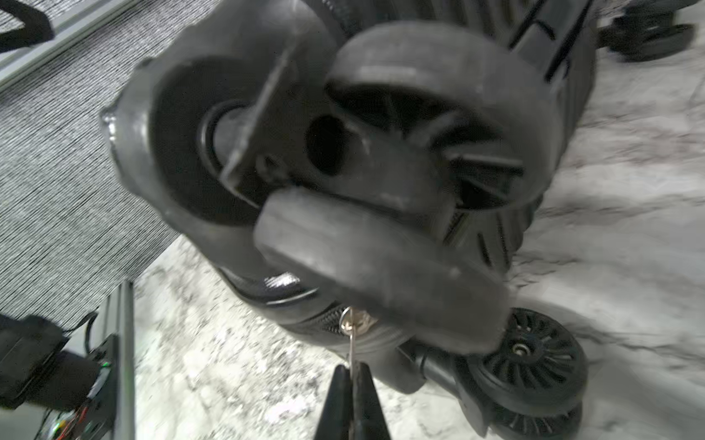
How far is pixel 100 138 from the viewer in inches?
23.44

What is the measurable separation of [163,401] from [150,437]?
36mm

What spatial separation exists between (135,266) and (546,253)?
32.49 inches

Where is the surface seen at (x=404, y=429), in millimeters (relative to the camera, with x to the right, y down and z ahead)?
(34, 130, 185)

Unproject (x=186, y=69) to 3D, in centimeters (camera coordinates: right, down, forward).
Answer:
(-3.9, -3.3, 6.6)

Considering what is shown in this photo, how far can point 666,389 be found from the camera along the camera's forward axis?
0.14 metres

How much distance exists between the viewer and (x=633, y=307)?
6.45 inches

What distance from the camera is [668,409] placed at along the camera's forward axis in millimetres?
133

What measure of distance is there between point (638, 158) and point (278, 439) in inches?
13.99

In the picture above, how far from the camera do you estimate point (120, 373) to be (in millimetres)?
402

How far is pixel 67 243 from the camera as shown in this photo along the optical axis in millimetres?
598

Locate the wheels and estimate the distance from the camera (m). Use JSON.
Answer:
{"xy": [529, 369], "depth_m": 0.135}

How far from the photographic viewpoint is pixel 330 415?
2.78 inches

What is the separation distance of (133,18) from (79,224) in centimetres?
42.6

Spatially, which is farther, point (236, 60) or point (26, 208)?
point (26, 208)

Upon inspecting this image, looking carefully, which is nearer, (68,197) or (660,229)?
(660,229)

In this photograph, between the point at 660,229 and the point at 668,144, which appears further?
the point at 668,144

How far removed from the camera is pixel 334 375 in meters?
0.09
